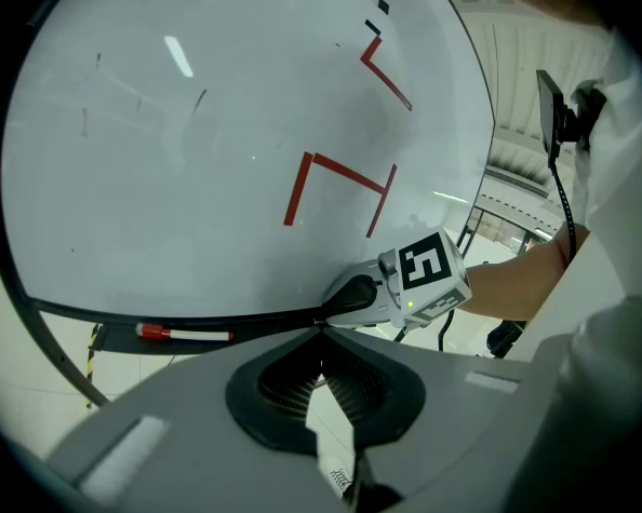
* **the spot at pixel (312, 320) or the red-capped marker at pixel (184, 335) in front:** red-capped marker at pixel (184, 335)
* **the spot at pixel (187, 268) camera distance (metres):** 0.139
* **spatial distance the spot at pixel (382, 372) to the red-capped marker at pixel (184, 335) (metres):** 0.205
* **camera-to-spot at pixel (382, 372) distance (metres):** 0.052
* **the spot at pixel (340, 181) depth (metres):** 0.187
